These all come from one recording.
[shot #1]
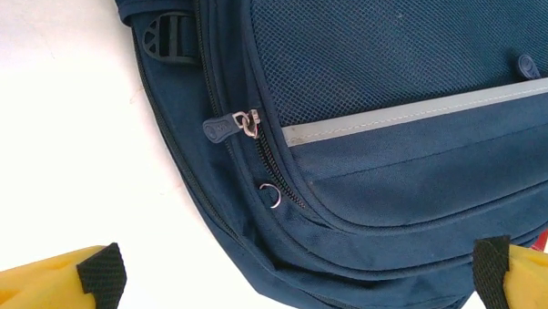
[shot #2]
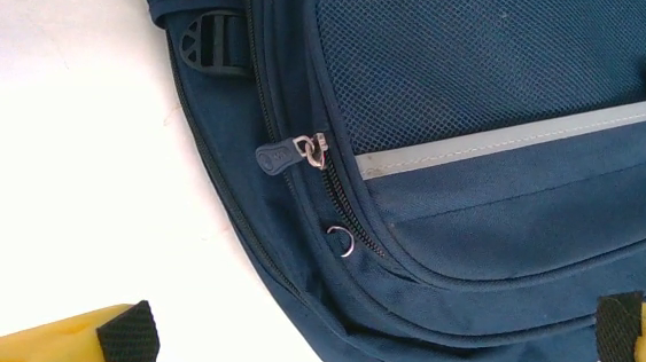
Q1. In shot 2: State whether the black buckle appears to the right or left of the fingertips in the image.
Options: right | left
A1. left

